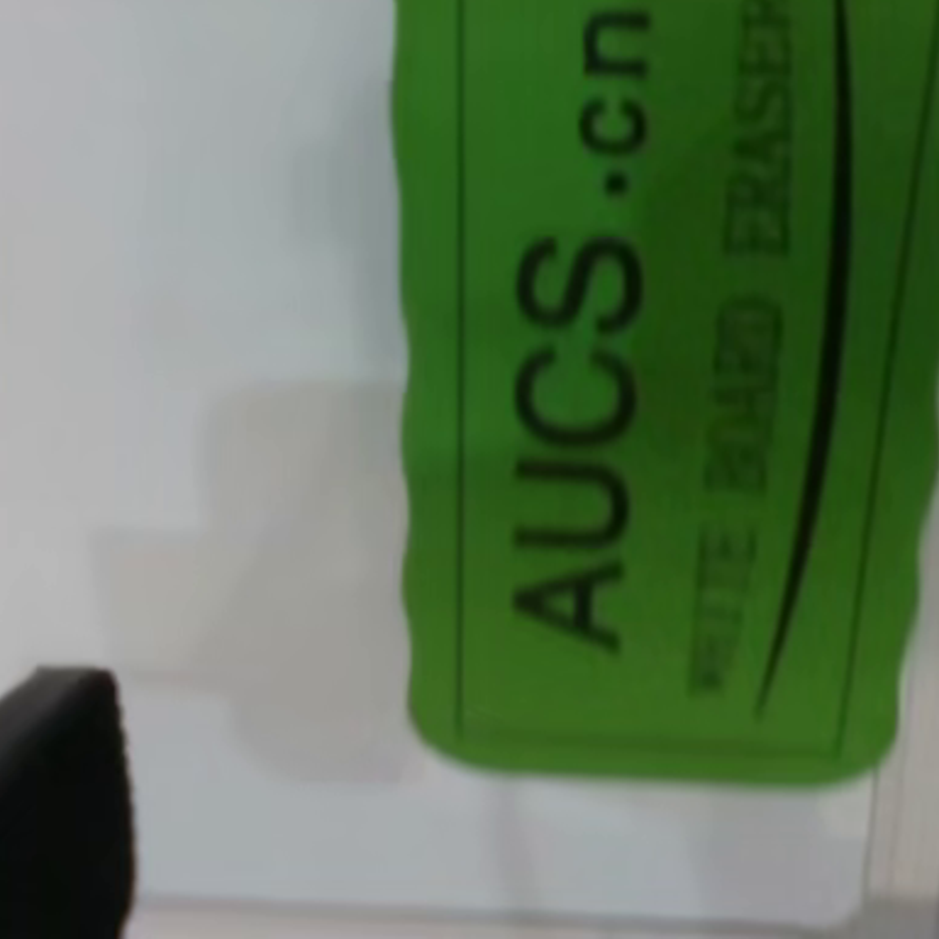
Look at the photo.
Operator: What's the distance from my viewpoint to the eraser? Use metres. Tell me briefly.
Robot: It's about 0.170 metres away.
Operator: How far should you strafe to line up with the eraser? Use metres. Tell me briefly.
Robot: 0.011 metres to the right.
Operator: How far up or down in the gripper frame must the TCP shift to be aligned with the eraser? Use metres. Tell me briefly.
Robot: Go 0.013 metres up.
